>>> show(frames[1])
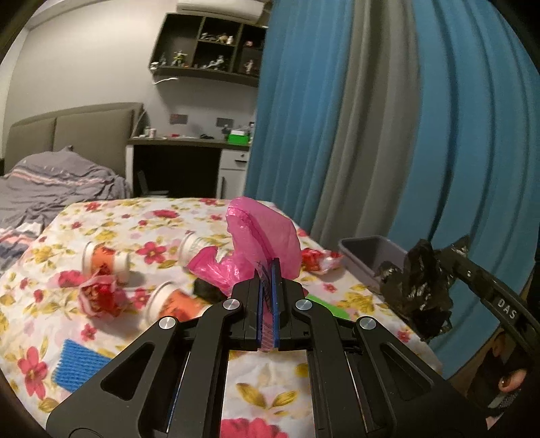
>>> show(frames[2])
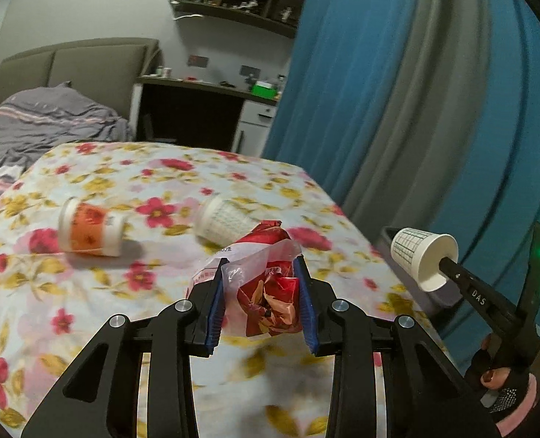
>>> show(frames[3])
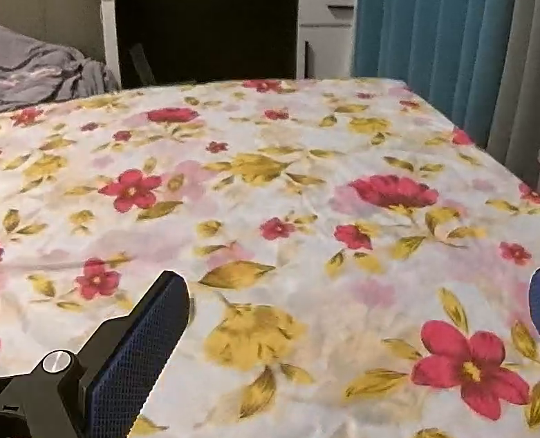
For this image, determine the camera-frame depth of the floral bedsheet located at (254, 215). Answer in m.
0.389m
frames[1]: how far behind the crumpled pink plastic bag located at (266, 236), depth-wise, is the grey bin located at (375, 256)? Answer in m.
0.484m
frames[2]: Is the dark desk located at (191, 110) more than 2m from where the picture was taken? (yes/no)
no
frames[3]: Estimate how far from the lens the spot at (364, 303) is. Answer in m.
0.294m
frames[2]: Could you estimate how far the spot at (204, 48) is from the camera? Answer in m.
1.394m
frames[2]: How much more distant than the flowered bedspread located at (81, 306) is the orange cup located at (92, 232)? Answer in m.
0.033m
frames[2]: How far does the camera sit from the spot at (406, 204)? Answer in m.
0.563m
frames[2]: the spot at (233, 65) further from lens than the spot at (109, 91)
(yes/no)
yes
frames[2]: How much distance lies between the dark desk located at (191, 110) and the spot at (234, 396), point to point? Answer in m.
1.624m
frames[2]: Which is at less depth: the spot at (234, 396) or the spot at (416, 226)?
the spot at (234, 396)
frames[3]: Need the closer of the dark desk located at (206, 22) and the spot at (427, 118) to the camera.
the spot at (427, 118)
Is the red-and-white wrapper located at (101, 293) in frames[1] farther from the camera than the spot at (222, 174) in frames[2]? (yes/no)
no
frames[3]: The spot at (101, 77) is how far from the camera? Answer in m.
1.390m
